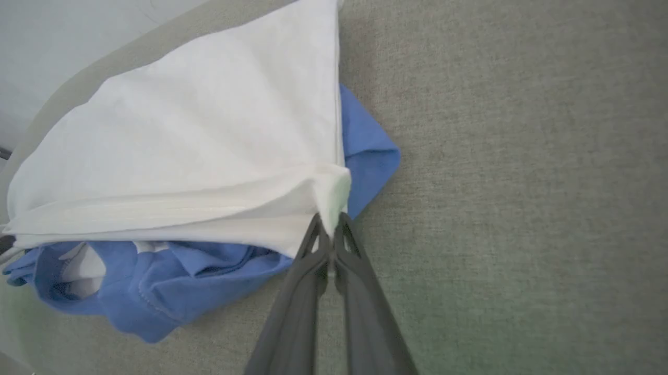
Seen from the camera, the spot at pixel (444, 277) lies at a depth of 10.5 cm.
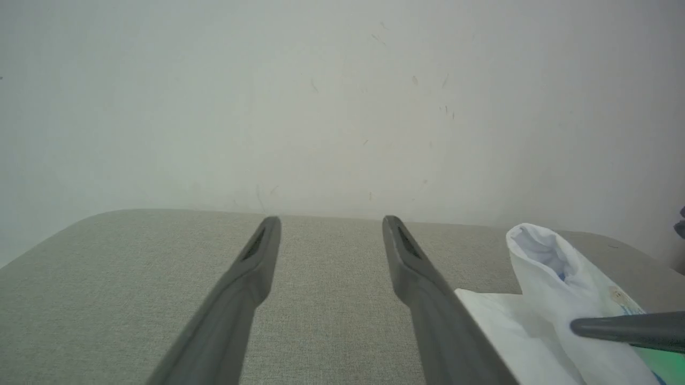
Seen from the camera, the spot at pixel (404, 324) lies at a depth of 26.3 cm.
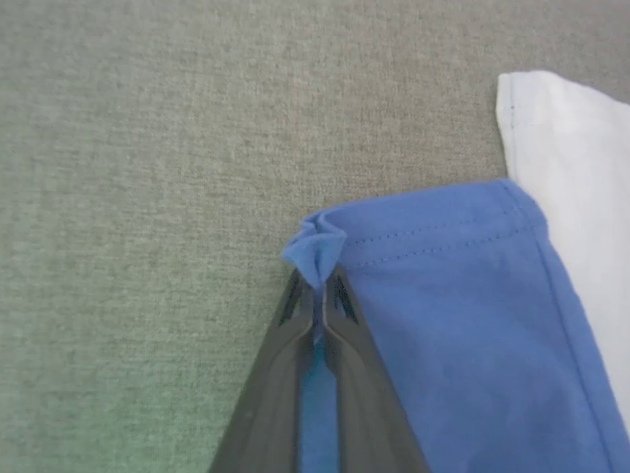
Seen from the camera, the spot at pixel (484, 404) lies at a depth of 10.4 cm.
